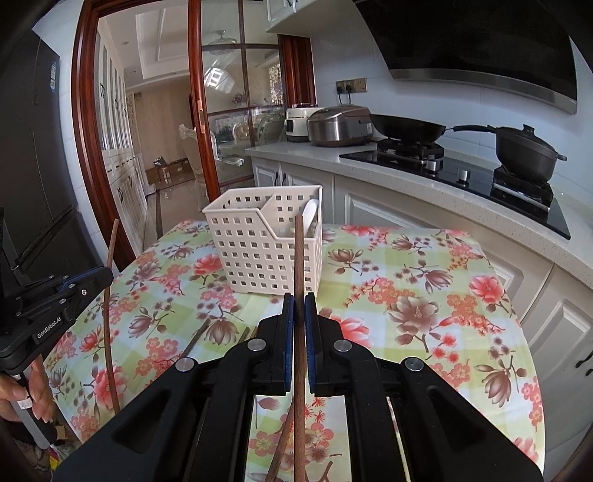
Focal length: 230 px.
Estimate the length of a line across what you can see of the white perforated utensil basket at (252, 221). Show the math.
True span ≈ 16.2 cm
Edges: (262, 187), (263, 293)
Apparent span = √((263 - 262)² + (293 - 187)²) = 106 px
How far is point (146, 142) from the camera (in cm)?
427.1
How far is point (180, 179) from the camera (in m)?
4.577
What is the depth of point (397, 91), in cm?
92.6
